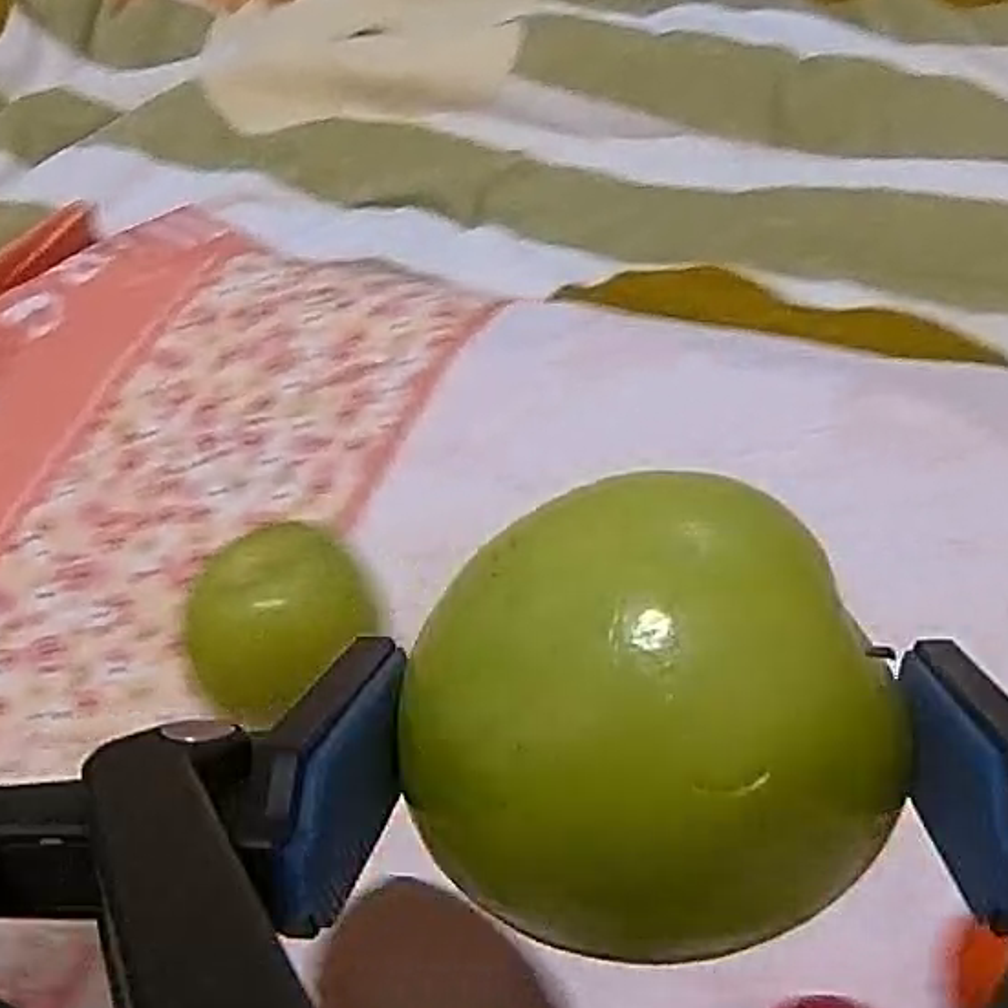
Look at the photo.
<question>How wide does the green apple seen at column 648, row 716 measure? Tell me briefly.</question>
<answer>For the green apple seen at column 648, row 716, the width is 4.5 centimeters.</answer>
